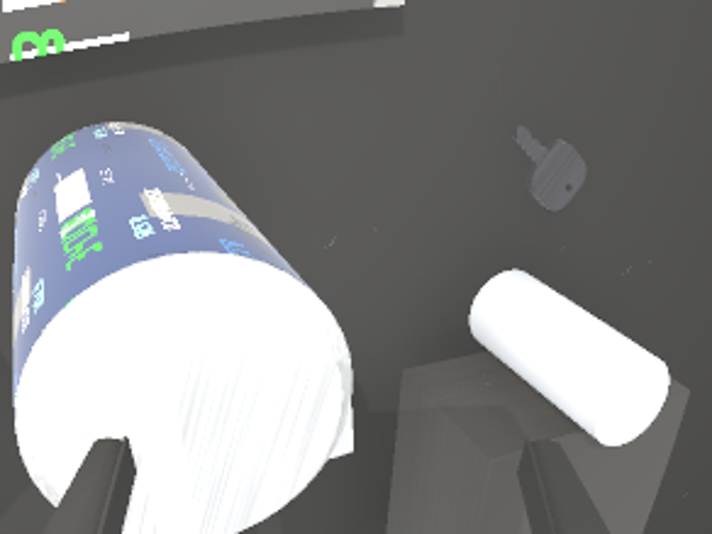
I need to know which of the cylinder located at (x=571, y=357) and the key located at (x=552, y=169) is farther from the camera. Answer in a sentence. As for the cylinder located at (x=571, y=357) and the key located at (x=552, y=169), the farther away is the key.
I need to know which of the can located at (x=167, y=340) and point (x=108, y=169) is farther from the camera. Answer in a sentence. As for the can located at (x=167, y=340) and point (x=108, y=169), the farther away is point (x=108, y=169).
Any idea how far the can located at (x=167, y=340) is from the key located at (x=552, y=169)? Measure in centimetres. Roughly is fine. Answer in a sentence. Measured point to point, the can located at (x=167, y=340) and the key located at (x=552, y=169) are 22 centimetres apart.
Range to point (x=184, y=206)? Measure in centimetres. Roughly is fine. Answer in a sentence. The range from the camera to point (x=184, y=206) is 14 centimetres.
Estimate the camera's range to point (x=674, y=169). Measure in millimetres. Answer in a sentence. From the lens, point (x=674, y=169) is about 334 millimetres away.
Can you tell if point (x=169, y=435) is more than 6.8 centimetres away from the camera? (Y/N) Y.
